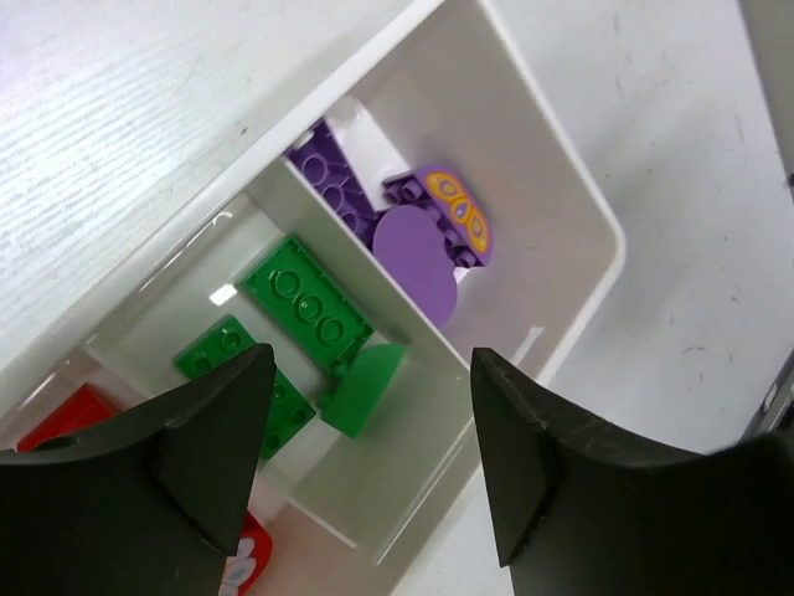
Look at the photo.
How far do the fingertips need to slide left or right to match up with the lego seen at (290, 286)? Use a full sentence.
With respect to the gripper tips, the lateral displacement of the lego seen at (290, 286) is 4.0 cm left.
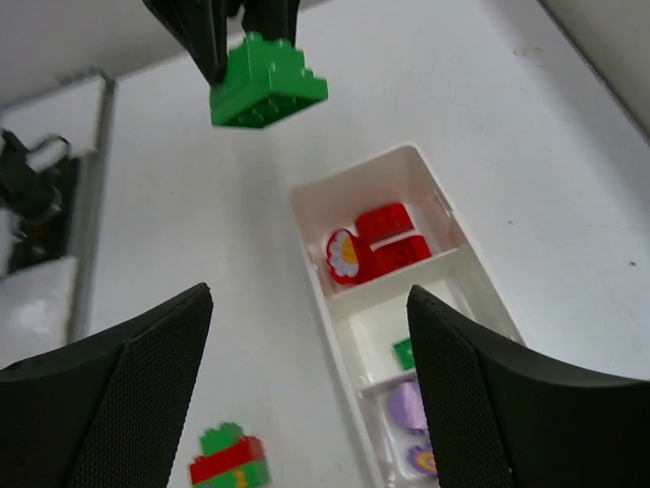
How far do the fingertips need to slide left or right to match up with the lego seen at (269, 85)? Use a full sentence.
With respect to the gripper tips, the lateral displacement of the lego seen at (269, 85) is 1.8 cm left.
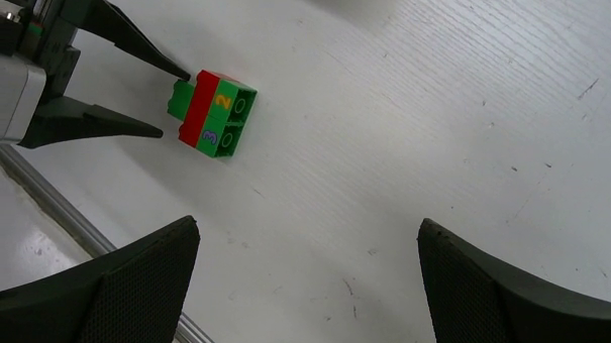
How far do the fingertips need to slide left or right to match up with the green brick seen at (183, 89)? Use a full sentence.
With respect to the gripper tips, the lateral displacement of the green brick seen at (183, 89) is 11.4 cm left.
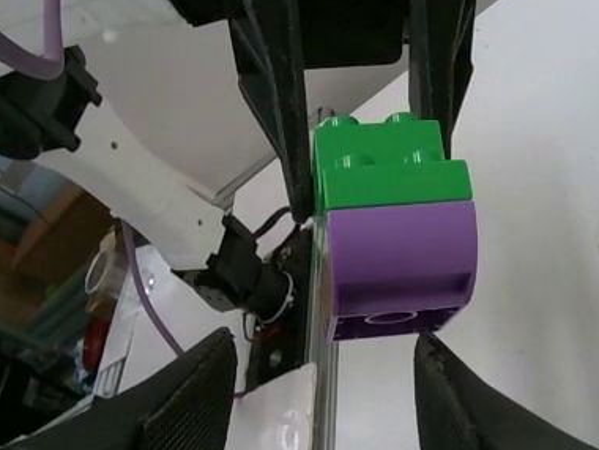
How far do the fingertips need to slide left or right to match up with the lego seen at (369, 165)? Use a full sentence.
With respect to the gripper tips, the lateral displacement of the lego seen at (369, 165) is 1.1 cm right.
